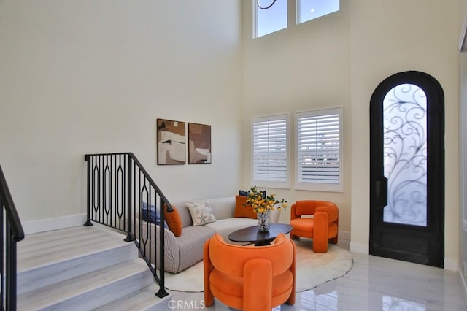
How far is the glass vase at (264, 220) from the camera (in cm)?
387.7
